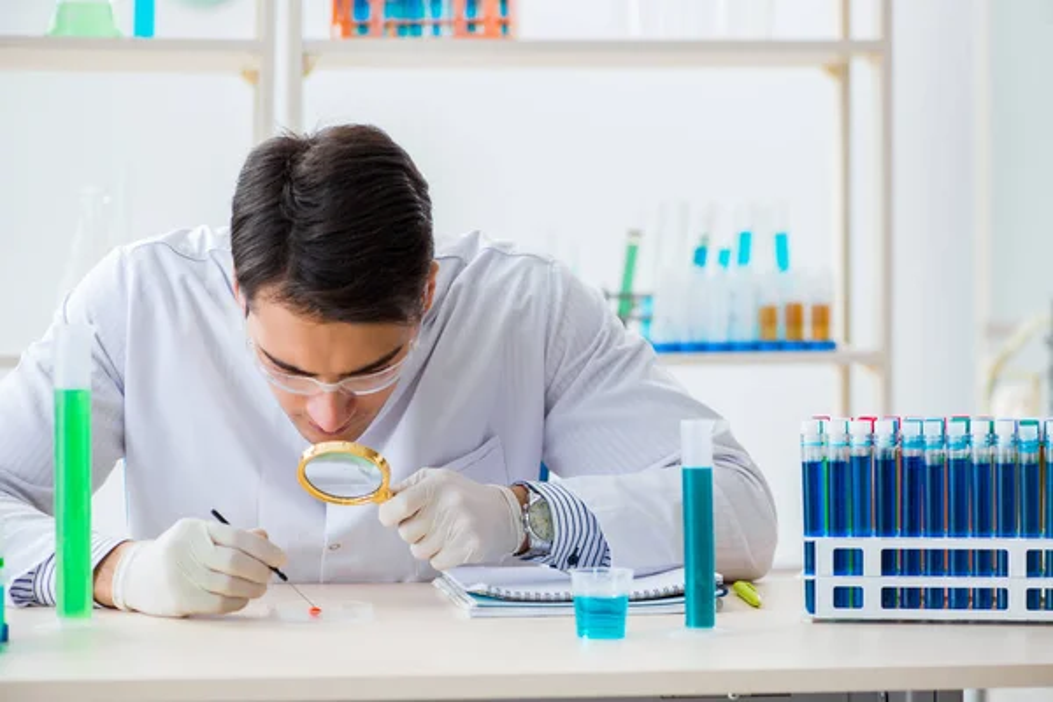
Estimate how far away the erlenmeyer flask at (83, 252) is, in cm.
300.3
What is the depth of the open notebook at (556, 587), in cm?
203.0
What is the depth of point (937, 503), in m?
1.946
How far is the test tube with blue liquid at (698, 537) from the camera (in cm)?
193.0
